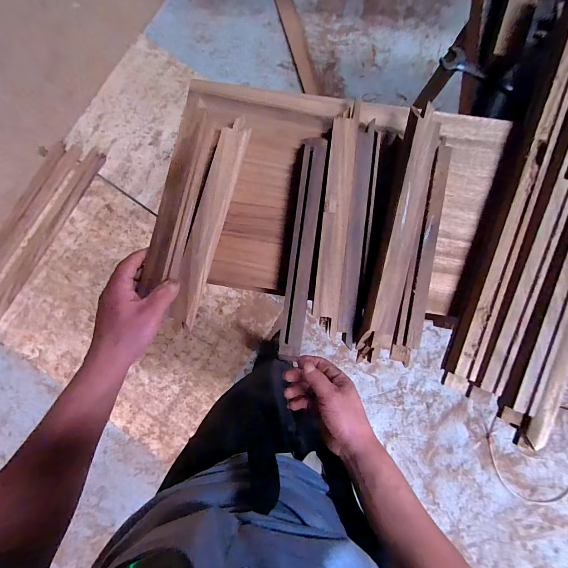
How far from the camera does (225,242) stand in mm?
428

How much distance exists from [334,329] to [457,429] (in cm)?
125.6

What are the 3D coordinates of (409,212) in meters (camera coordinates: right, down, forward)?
(0.162, -0.092, 0.363)

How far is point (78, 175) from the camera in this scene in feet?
4.061

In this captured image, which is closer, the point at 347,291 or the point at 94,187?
the point at 347,291

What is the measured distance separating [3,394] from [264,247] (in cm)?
156.4

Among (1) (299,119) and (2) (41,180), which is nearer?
(1) (299,119)

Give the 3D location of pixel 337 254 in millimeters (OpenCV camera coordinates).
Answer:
(74, -41, 391)

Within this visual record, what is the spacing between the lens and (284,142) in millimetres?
429

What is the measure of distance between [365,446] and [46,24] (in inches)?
80.79

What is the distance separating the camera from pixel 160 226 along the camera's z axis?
1.170 feet

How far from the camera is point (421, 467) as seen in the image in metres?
1.240

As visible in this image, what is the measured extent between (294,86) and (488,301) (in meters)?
1.357

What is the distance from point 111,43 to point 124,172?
61.2cm

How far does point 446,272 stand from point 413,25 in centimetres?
155.3

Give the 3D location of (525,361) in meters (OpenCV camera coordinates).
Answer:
(0.327, 0.105, 0.382)

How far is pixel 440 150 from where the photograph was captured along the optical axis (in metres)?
0.390

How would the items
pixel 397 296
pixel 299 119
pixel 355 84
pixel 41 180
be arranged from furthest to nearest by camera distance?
pixel 355 84 → pixel 41 180 → pixel 299 119 → pixel 397 296

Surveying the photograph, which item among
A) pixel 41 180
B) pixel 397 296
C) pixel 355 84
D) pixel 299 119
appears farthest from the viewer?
pixel 355 84

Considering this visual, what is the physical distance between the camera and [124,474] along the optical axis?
4.031 ft

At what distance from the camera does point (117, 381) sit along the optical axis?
308 millimetres

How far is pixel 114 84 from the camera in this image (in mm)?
1268

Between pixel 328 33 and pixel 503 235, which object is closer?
pixel 503 235
